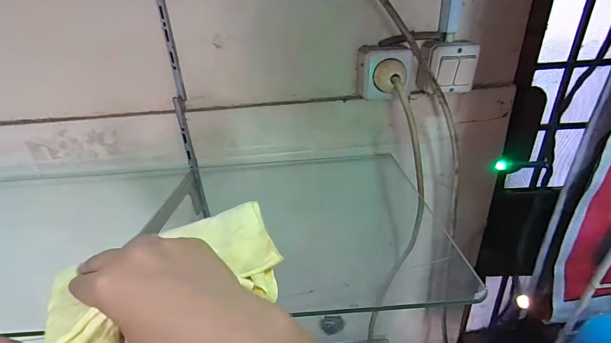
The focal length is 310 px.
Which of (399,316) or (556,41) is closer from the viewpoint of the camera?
(556,41)

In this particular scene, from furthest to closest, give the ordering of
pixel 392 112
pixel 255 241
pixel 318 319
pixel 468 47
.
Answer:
pixel 318 319 > pixel 392 112 > pixel 468 47 > pixel 255 241

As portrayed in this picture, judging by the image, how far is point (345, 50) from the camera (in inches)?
15.78

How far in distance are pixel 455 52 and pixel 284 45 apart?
21.1 centimetres

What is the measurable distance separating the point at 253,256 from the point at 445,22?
1.145ft

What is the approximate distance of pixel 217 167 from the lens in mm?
453

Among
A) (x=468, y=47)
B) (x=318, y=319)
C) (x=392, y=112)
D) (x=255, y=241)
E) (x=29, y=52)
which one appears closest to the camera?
(x=255, y=241)

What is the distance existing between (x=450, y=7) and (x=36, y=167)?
594mm

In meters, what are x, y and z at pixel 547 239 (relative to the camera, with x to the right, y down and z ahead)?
(0.225, 0.063, 0.285)

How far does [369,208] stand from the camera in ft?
1.653

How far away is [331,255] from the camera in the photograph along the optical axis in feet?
1.802

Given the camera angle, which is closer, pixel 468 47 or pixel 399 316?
pixel 468 47

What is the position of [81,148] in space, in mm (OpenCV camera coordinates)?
(-310, -32, 425)

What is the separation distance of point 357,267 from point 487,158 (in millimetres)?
271

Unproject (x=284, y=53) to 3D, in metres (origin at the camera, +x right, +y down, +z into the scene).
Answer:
(-0.028, -0.158, 0.409)

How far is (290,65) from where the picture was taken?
0.415 m

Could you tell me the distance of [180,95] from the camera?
0.402 meters

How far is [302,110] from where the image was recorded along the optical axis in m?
0.411

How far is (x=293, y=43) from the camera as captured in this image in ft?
1.329

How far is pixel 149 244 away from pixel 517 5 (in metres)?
0.474

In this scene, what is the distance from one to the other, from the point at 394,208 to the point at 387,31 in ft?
0.852

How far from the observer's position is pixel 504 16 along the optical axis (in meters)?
0.381

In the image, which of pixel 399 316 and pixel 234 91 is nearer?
pixel 234 91
